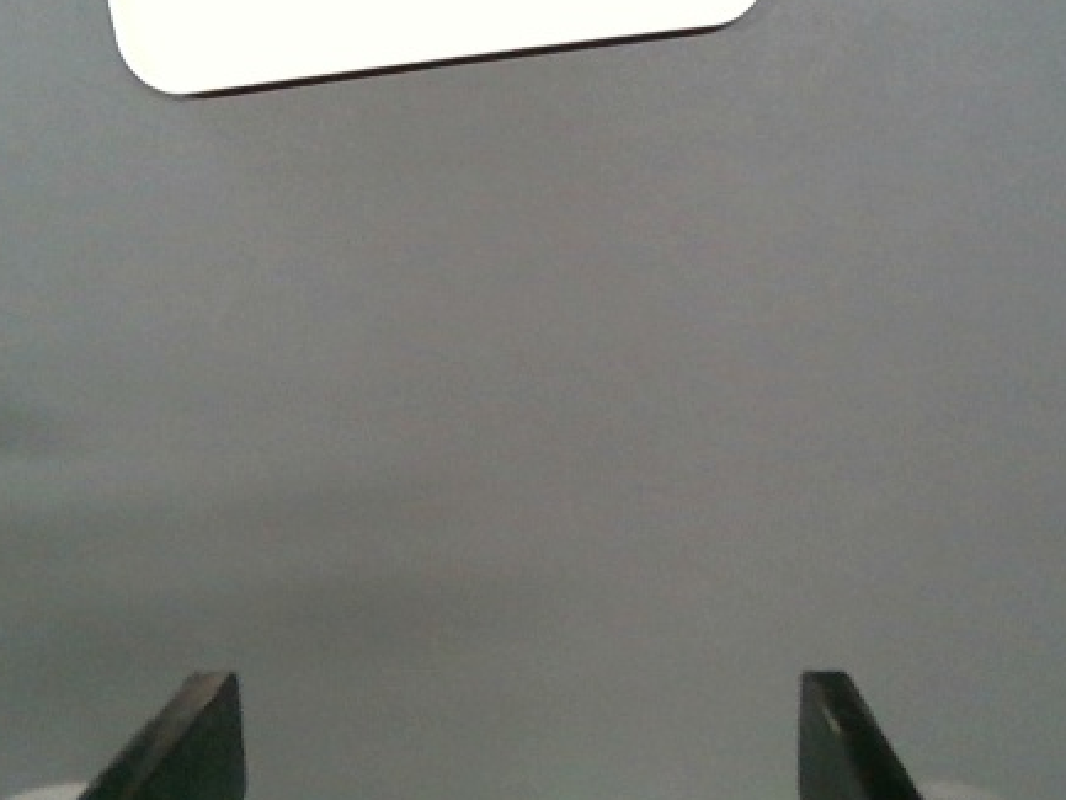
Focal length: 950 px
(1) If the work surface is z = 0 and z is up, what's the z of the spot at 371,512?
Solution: 0.0 centimetres
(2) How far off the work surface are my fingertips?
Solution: 44.0 centimetres
